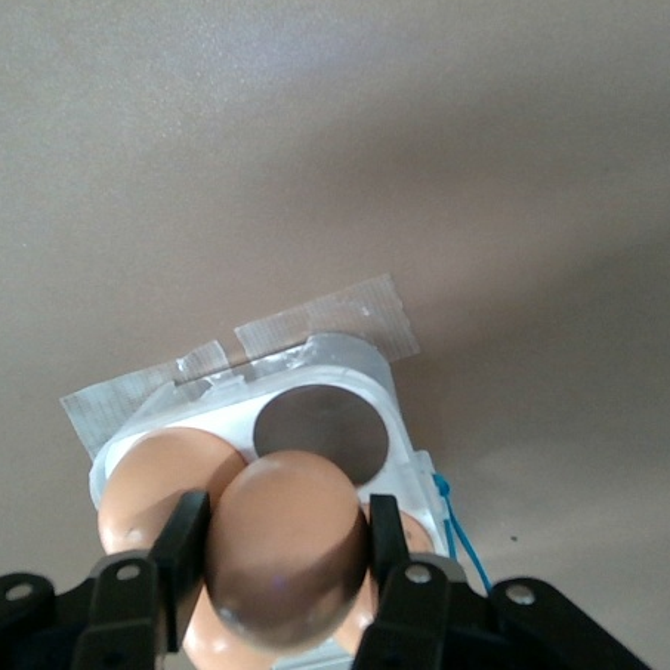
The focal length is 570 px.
how wide the egg at column 287, row 536 is? Report lengths in cm.
=> 4.0 centimeters
In this picture, how far from the camera is the egg at column 287, row 536? Report lengths in cm.
=> 13.5 centimeters
